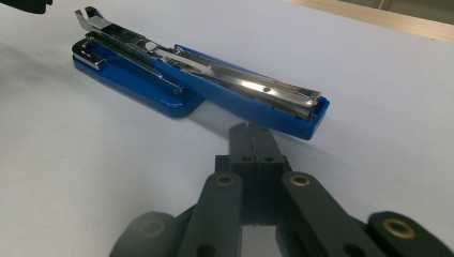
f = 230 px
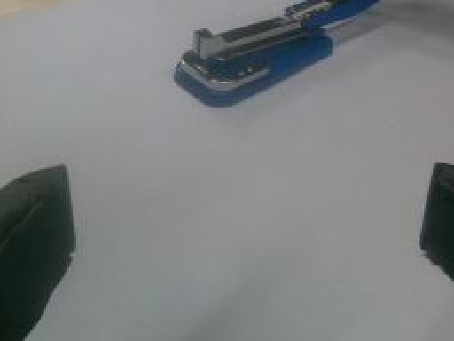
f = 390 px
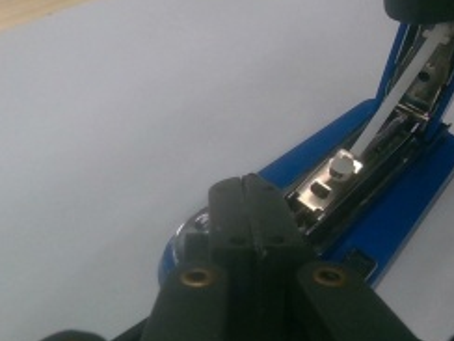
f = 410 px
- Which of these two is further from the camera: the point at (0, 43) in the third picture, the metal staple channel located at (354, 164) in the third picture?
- the point at (0, 43) in the third picture
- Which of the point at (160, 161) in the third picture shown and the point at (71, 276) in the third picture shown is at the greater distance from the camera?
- the point at (160, 161) in the third picture shown
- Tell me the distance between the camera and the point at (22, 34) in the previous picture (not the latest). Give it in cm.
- 31.8 centimetres
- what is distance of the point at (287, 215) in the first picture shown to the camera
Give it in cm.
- 6.6 centimetres
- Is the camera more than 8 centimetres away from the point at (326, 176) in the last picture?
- yes
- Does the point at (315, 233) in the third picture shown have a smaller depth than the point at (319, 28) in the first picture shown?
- yes
